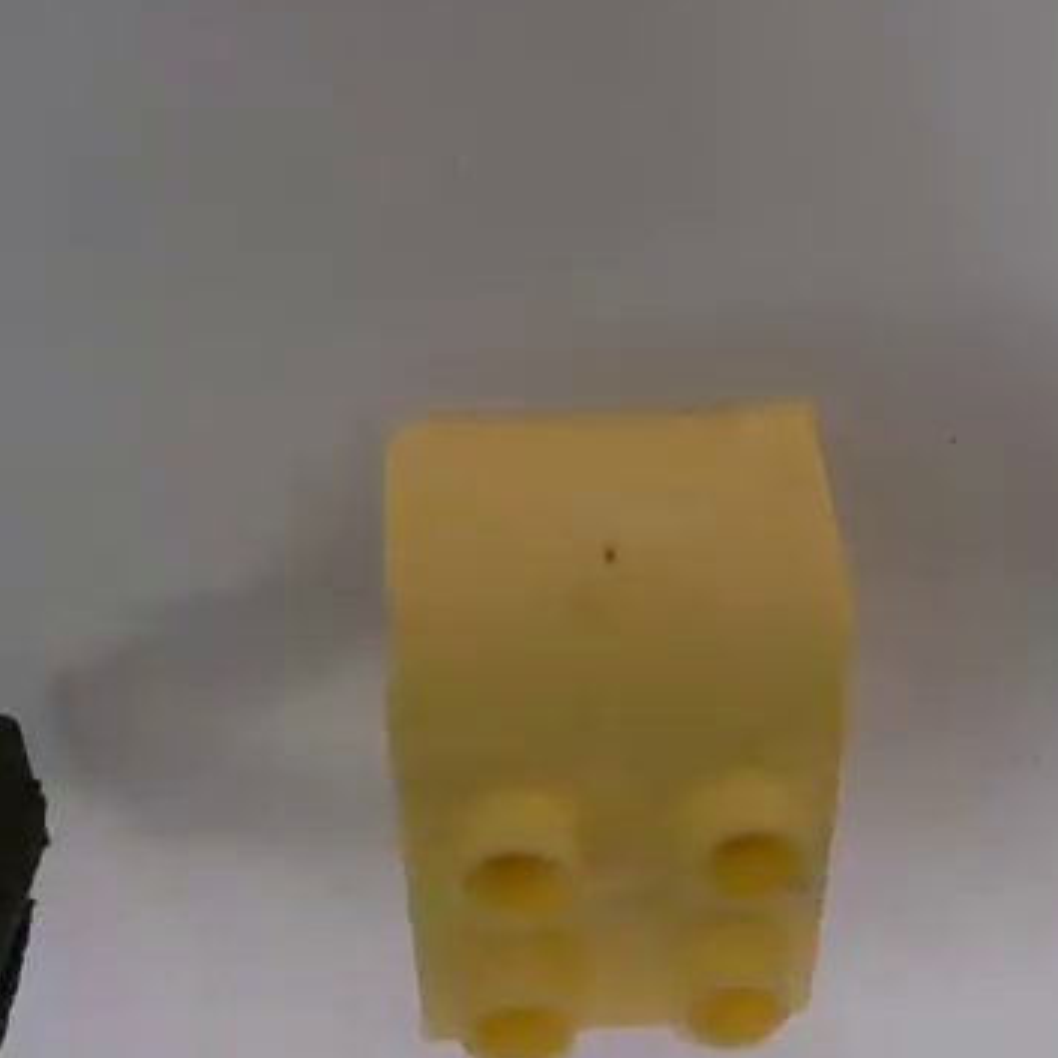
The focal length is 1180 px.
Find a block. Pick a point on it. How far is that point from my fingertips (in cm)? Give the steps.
Where the fingertips would meet: pixel (604, 783), depth ≈ 9.5 cm
Block: pixel (621, 600), depth ≈ 7.7 cm
Ahead = object depth - fingertip depth = 7.7 - 9.5 = -1.8 cm
Right of the fingertips ≈ 0.1 cm
Down from the fingertips ≈ -1.9 cm
Straight-line distance = sqrt(ahead^2 + right^2 + down^2) = sqrt((-1.8)^2 + 0.1^2 + (-1.9)^2) = 2.6 cm
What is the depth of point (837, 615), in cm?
7.7
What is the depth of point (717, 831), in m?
0.078
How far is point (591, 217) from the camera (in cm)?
8.4
